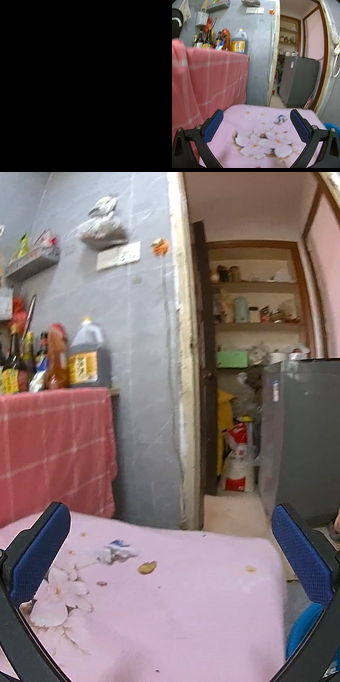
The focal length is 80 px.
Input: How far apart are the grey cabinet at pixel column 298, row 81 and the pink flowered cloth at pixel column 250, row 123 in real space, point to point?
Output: approx. 1060mm
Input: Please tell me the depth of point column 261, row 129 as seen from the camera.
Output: approx. 233mm
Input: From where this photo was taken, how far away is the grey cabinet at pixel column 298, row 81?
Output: approx. 1069mm
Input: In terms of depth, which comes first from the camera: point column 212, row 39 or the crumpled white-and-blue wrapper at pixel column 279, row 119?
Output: the crumpled white-and-blue wrapper at pixel column 279, row 119
